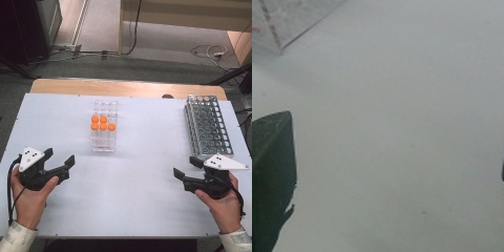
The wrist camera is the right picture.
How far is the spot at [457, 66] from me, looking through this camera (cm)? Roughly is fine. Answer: 26
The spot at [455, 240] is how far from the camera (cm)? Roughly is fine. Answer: 17
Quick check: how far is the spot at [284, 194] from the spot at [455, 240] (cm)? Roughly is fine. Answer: 11
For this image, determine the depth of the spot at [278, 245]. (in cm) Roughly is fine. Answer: 18
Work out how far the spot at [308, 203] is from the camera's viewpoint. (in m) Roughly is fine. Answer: 0.19
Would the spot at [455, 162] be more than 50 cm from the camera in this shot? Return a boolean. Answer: false
